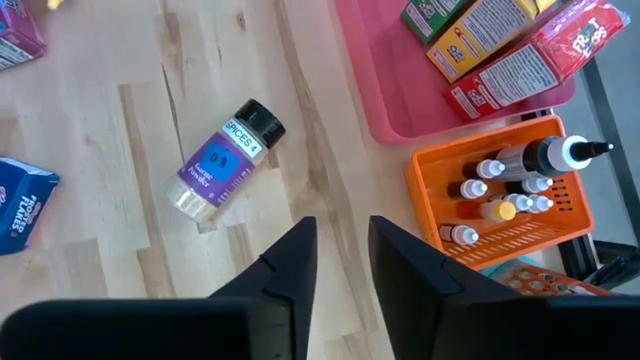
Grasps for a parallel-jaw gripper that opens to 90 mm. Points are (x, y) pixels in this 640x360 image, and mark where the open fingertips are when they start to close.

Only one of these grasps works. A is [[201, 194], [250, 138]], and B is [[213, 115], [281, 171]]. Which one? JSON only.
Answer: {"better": "B", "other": "too_narrow"}

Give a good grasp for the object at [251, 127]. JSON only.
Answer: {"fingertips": [[201, 137], [256, 187]]}

